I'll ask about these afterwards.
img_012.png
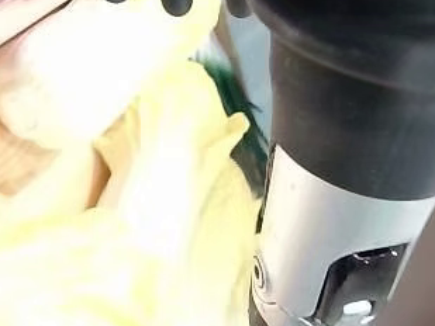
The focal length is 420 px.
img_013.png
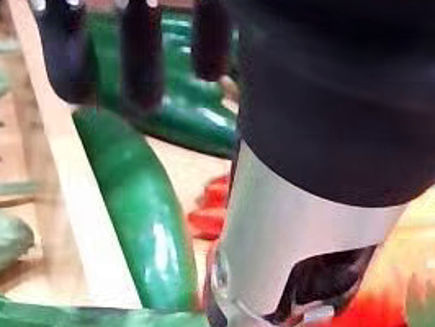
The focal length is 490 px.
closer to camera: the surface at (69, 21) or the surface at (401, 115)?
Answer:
The surface at (401, 115) is nearer.
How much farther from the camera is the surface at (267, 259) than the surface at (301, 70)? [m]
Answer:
About 0.026 m further away.
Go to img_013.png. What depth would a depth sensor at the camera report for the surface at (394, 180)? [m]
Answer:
0.073 m.
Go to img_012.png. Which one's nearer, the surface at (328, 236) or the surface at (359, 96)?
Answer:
The surface at (359, 96) is closest.
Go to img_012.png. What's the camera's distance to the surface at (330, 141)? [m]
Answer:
Its depth is about 0.075 m.
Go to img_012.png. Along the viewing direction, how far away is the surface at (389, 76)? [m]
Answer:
Somewhere near 0.060 m.
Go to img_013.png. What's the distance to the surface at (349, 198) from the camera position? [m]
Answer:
0.076 m, roughly.
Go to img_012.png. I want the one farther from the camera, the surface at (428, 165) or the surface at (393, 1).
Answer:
Probably the surface at (428, 165).
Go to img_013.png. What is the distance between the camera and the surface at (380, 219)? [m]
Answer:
Estimated at 0.081 m.
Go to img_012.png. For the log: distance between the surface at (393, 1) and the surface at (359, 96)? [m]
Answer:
Around 0.017 m.
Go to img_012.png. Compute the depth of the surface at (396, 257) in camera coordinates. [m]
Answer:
That's 0.094 m.
